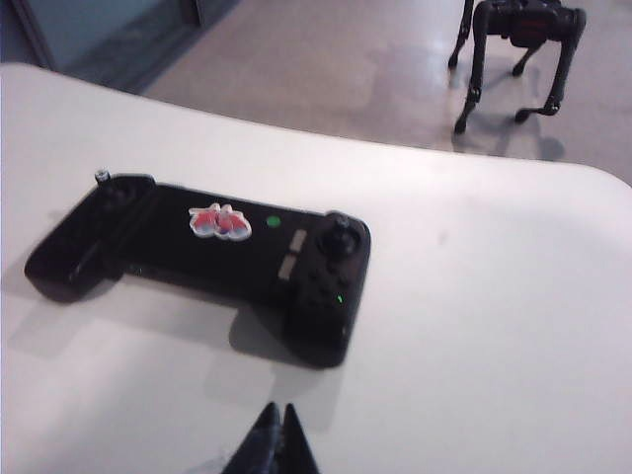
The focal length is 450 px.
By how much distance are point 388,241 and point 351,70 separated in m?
1.80

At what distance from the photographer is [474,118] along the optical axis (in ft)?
5.66

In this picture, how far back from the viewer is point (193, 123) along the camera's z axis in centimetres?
45.9

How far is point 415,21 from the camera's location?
2.34m

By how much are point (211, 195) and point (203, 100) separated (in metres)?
1.62

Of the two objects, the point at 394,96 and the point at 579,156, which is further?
the point at 394,96

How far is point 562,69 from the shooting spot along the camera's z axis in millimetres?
1375

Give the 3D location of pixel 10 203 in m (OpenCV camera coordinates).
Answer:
(-0.262, -0.027, 0.379)

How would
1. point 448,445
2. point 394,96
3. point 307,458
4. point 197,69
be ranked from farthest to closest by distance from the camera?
point 197,69 > point 394,96 > point 448,445 > point 307,458

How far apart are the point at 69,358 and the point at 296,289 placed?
151 millimetres

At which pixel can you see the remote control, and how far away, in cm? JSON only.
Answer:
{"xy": [212, 261], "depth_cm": 30.2}

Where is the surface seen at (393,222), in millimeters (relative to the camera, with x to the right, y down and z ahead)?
(58, -11, 364)

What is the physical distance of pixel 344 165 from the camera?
414mm

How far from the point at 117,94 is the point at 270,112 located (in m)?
1.31

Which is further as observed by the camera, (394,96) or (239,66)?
(239,66)

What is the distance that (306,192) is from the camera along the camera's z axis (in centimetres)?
39.0

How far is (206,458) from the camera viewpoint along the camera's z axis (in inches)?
9.69

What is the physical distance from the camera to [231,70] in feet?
6.54
